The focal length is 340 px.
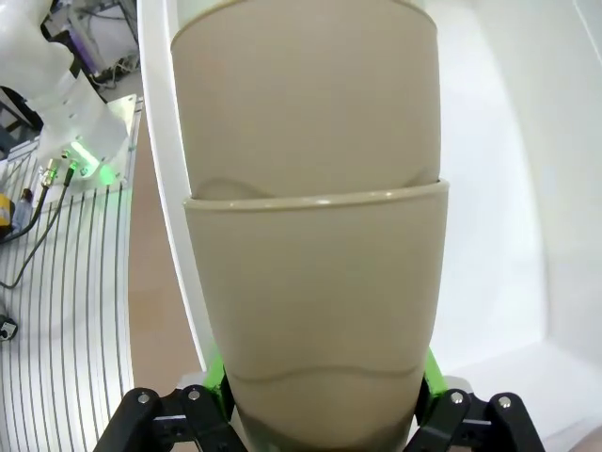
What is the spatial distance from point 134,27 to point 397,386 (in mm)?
2426

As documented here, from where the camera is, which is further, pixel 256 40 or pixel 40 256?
pixel 40 256

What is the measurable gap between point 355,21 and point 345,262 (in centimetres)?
4.6

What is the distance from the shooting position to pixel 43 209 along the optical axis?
0.554 m

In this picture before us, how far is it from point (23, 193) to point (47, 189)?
14.4 centimetres

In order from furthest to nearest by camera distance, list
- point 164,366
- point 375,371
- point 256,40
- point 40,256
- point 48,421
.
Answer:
point 40,256, point 48,421, point 164,366, point 375,371, point 256,40

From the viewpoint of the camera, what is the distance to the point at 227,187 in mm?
65

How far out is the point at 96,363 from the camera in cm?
44.9

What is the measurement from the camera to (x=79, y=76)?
17.80 inches

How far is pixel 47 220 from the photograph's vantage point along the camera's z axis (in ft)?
1.792

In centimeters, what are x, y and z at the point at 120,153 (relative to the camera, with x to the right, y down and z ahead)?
(-35.1, -16.6, 58.8)

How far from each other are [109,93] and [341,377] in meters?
2.305

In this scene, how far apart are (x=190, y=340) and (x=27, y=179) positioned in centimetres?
63.6

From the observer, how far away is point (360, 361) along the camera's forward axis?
0.074m

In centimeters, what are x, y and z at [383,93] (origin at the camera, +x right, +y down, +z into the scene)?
(1.6, -2.7, 5.7)

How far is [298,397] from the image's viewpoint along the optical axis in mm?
79

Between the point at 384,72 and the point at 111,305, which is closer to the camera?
the point at 384,72

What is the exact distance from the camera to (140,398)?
0.275 feet

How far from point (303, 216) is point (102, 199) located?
627mm

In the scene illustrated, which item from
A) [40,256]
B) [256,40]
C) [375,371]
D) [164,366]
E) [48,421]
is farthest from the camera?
[40,256]

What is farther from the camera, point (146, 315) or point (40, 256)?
point (40, 256)

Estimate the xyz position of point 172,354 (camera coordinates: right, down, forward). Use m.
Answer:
(-0.128, 0.119, 0.313)

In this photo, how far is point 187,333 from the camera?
12.65 inches
